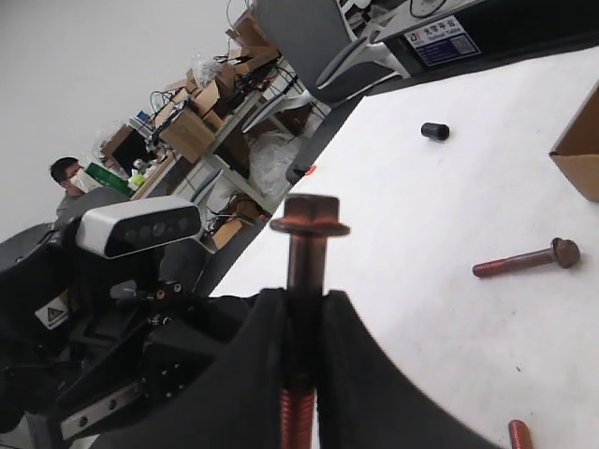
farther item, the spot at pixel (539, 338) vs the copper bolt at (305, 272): The spot at pixel (539, 338).
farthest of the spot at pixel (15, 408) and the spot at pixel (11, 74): The spot at pixel (11, 74).
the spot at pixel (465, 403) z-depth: 27.9 cm.
